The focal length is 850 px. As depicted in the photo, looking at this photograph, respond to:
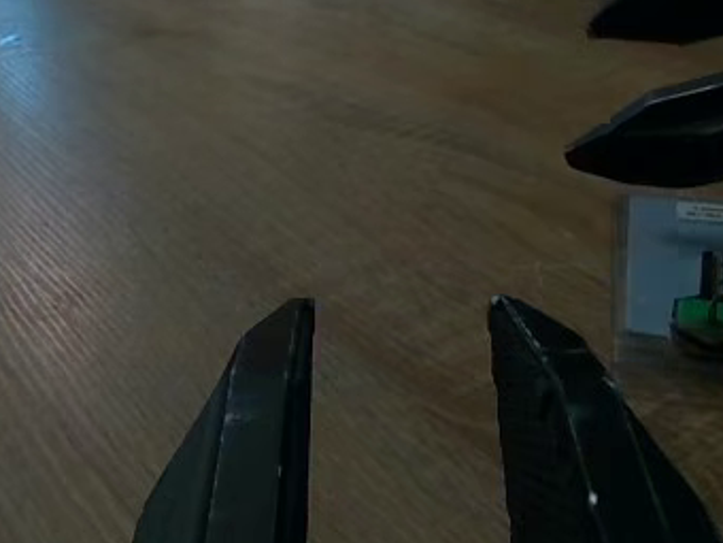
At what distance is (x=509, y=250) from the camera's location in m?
0.30

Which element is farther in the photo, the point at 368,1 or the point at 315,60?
the point at 368,1

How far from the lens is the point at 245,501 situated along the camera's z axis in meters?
0.07

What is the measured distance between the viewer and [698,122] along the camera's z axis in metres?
0.23

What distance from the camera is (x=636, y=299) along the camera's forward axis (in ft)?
0.89

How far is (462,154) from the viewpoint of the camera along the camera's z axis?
36.4cm

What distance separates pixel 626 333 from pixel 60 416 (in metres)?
0.16

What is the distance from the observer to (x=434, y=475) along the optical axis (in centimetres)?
21.0

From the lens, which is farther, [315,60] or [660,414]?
[315,60]

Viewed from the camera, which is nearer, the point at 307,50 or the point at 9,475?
the point at 9,475

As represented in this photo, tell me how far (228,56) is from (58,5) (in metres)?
0.18

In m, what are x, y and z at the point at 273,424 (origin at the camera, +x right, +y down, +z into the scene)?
(-0.008, 0.014, 0.082)

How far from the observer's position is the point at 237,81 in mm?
444

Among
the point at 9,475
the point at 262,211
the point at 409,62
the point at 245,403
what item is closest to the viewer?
the point at 245,403

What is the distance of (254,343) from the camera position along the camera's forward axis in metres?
0.10

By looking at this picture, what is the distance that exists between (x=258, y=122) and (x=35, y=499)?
0.23 meters

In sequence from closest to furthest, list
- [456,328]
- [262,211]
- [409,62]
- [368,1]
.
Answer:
[456,328]
[262,211]
[409,62]
[368,1]

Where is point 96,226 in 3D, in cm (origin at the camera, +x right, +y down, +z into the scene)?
(-9.7, -1.7, 31.5)

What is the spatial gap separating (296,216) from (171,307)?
7.0 centimetres

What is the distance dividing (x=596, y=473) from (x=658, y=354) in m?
0.18

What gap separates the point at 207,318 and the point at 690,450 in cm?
14.1

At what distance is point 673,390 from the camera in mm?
236

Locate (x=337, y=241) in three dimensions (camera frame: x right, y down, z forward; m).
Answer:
(-0.009, -0.011, 0.304)
